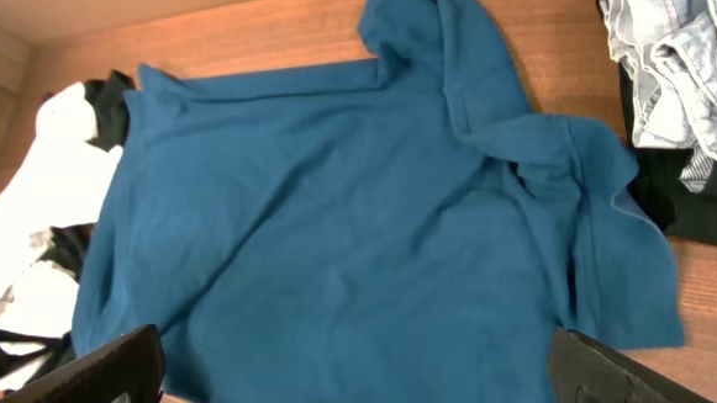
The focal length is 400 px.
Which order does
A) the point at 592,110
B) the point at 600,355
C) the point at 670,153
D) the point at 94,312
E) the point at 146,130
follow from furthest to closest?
the point at 146,130, the point at 94,312, the point at 592,110, the point at 670,153, the point at 600,355

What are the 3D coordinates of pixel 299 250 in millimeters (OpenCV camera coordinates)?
(-69, 58, 474)

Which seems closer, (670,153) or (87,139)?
(670,153)

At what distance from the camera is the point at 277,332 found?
0.461 meters

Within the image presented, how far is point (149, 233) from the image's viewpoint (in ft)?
1.886

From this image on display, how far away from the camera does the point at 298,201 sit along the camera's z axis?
0.491 meters

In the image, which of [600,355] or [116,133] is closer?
[600,355]

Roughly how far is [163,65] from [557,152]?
2.006 ft

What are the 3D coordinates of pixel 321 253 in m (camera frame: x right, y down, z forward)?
(-0.042, 0.059, 0.461)

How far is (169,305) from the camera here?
20.72 inches

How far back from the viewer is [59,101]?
0.708 m

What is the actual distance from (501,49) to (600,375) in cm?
40.8

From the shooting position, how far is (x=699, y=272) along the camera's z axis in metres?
0.322

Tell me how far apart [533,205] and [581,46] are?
176mm

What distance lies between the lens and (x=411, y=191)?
17.16 inches

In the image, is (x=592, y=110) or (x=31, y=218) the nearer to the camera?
(x=592, y=110)

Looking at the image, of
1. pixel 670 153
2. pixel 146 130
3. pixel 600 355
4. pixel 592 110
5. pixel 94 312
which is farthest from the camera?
pixel 146 130

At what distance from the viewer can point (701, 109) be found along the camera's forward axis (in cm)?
27.5

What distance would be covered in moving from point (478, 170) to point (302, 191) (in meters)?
0.209

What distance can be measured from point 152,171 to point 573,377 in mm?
634

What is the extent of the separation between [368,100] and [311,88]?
8.7cm

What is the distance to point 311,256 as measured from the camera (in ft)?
1.528

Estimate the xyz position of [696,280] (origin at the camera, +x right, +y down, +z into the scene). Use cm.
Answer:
(27.8, 6.5, 32.1)
